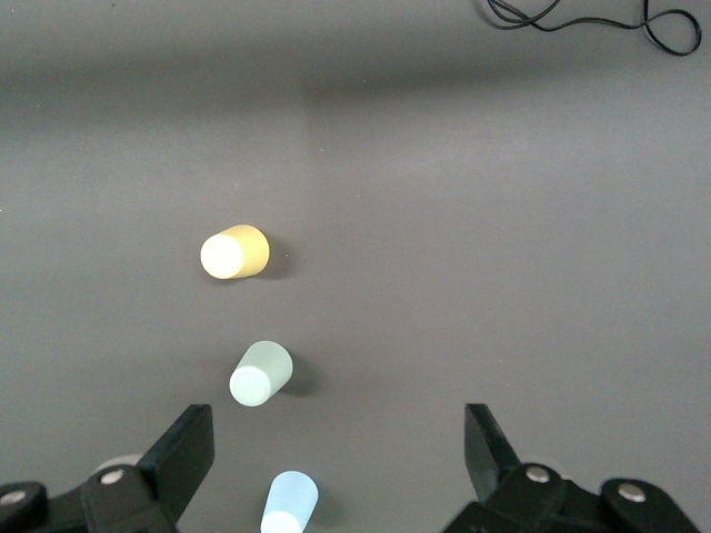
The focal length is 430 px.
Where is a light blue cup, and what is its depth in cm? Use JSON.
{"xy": [292, 499], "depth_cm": 62.0}
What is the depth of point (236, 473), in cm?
67.8
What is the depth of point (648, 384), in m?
0.61
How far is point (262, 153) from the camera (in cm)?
60.7
